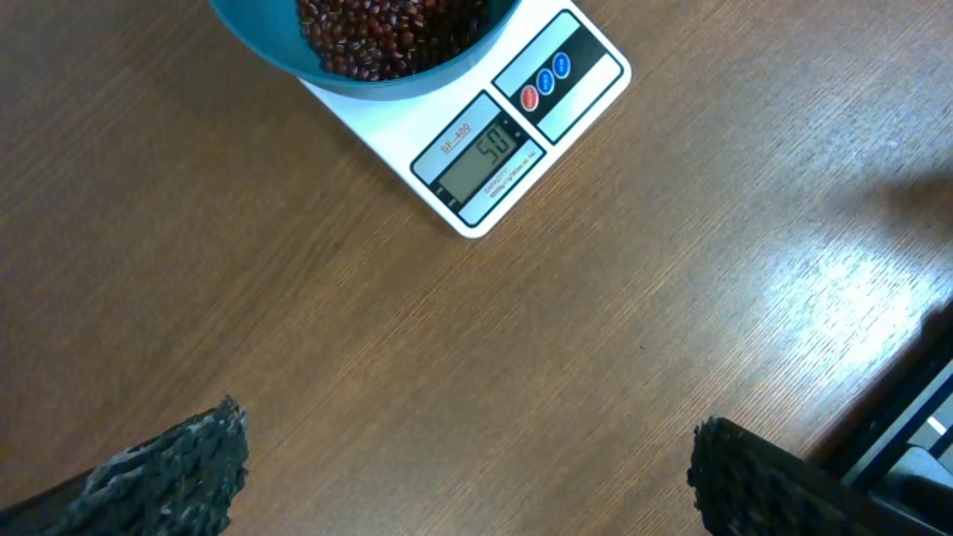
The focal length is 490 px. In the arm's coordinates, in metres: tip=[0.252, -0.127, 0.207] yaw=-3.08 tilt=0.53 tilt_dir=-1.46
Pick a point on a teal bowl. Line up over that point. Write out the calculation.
Teal bowl: at (259, 21)
Where the gripper would land: (484, 345)
Offset right in the picture ~ -0.119 m
Offset up in the picture ~ 0.172 m
Picture right, in the arm's axes = (cos(yaw), sin(yaw)) = (cos(-3.08), sin(-3.08)) = (-0.998, -0.062)
Picture up, in the arm's axes = (-sin(yaw), cos(yaw)) = (0.062, -0.998)
Move = offset right * picture right + offset up * picture up = -0.119 * (-0.998, -0.062) + 0.172 * (0.062, -0.998) = (0.129, -0.164) m
New position = tip + move = (0.252, -0.127) + (0.129, -0.164) = (0.381, -0.291) m
Distance to move = sqrt(0.129**2 + (-0.164)**2) = 0.209 m
Lined up before the move (within 0.02 m)? 0.209 >= 0.02, so no
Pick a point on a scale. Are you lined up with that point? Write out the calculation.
Scale: at (471, 140)
Where the gripper would land: (484, 345)
Offset right in the picture ~ -0.009 m
Offset up in the picture ~ 0.127 m
Picture right, in the arm's axes = (cos(yaw), sin(yaw)) = (cos(-3.08), sin(-3.08)) = (-0.998, -0.062)
Picture up, in the arm's axes = (-sin(yaw), cos(yaw)) = (0.062, -0.998)
Move = offset right * picture right + offset up * picture up = -0.009 * (-0.998, -0.062) + 0.127 * (0.062, -0.998) = (0.017, -0.126) m
New position = tip + move = (0.252, -0.127) + (0.017, -0.126) = (0.269, -0.253) m
Distance to move = sqrt(0.017**2 + (-0.126)**2) = 0.127 m
Lined up (within 0.02 m)? 0.127 >= 0.02, so no
